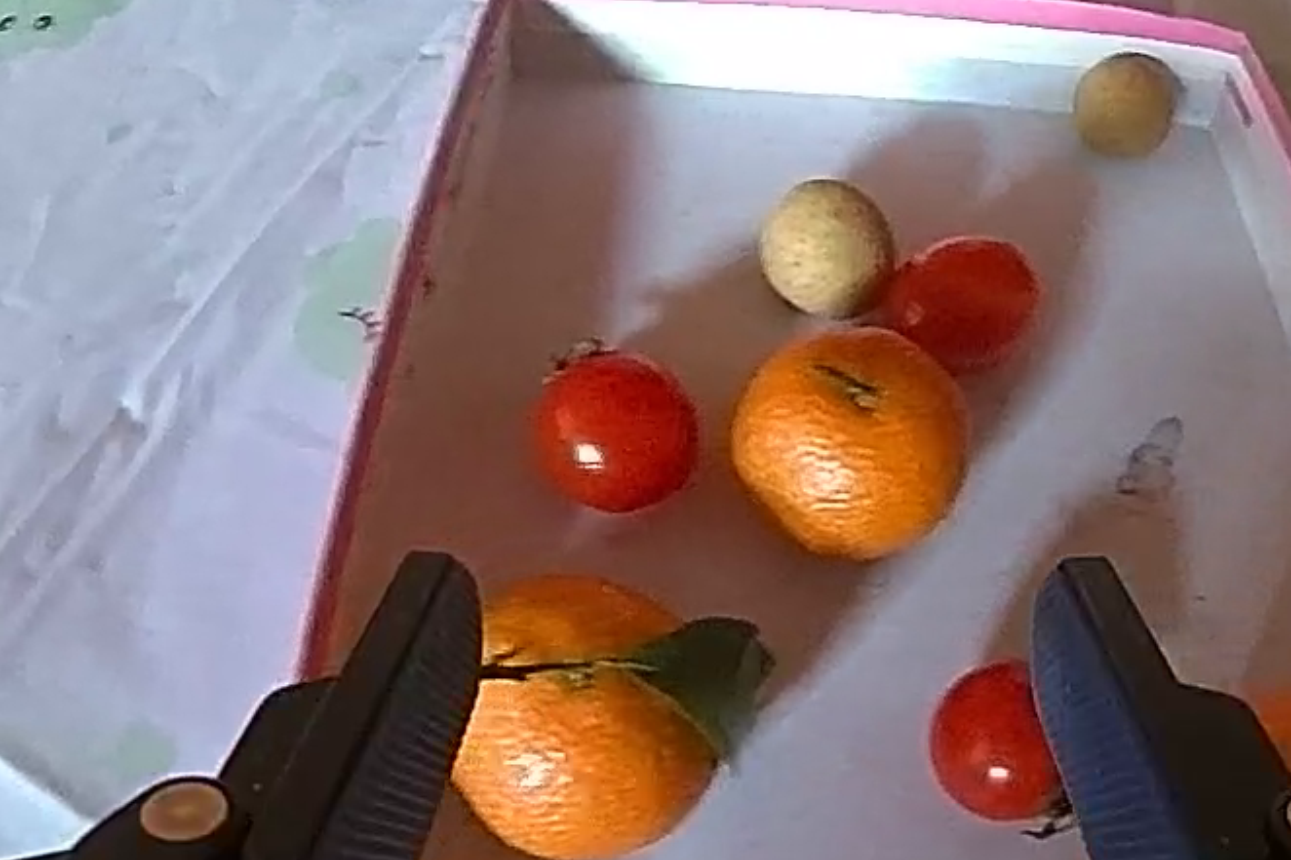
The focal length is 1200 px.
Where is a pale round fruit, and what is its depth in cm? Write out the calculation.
Pixel: (820, 242)
Edges: (786, 302), (866, 195)
Apparent span = sqrt((866 - 786)^2 + (302 - 195)^2) = 134 px
Physical span ≈ 2.6 cm
Distance = focal length * physical span / apparent span = 1200 * 2.6 / 134 = 23.3 cm
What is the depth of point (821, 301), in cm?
23.2
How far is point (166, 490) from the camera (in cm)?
20.5
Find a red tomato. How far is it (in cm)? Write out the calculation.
Pixel: (615, 418)
Edges: (531, 430), (697, 430)
Apparent span = 697 - 531 = 166 px
Physical span ≈ 2.8 cm
Distance = focal length * physical span / apparent span = 1200 * 2.8 / 166 = 20.2 cm
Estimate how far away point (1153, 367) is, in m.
0.241
